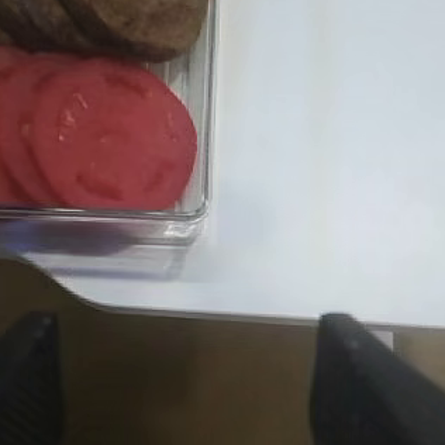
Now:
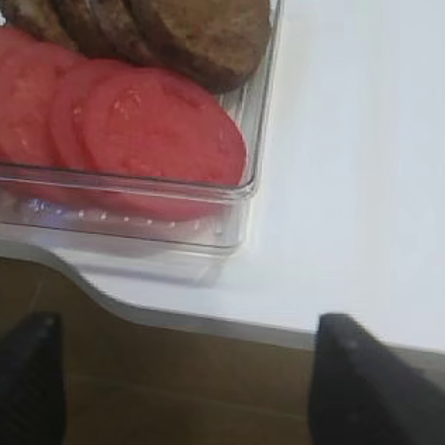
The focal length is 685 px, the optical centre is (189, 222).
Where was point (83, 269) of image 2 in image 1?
[56, 273]
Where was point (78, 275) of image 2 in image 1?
[52, 279]
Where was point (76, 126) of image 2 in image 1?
[27, 146]
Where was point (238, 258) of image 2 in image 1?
[200, 246]
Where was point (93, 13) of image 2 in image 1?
[22, 5]
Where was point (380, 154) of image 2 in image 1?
[328, 117]
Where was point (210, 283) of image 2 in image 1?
[177, 275]
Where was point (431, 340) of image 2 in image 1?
[378, 310]
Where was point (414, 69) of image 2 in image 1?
[358, 11]
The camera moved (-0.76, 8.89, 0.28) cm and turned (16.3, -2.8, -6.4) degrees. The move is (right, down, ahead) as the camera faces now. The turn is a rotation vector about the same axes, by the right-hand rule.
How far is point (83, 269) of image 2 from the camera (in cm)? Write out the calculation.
In image 1: (56, 273)
Lens distortion: small
Without the rotation = (56, 273) rotated by (-16.3, 2.8, 6.4) degrees = (67, 462)
Parallax in y = 462 - 269 = 193 px
Pixels from centre = 462 - 222 = 240 px
Depth = (focal length * move down - pixels from centre * move ahead) / parallax = (685 * 8.89 - 240 * 0.28) / 193 = (6089.65 - 67.2) / 193 = 6022.45 / 193 = 31.2 cm
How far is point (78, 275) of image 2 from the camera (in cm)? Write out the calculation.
In image 1: (52, 279)
Lens distortion: small
Without the rotation = (52, 279) rotated by (-16.3, 2.8, 6.4) degrees = (62, 469)
Parallax in y = 469 - 275 = 194 px
Pixels from centre = 469 - 222 = 247 px
Depth = (focal length * move down - pixels from centre * move ahead) / parallax = (685 * 8.89 - 247 * 0.28) / 194 = (6089.65 - 69.16) / 194 = 6020.49 / 194 = 31.0 cm
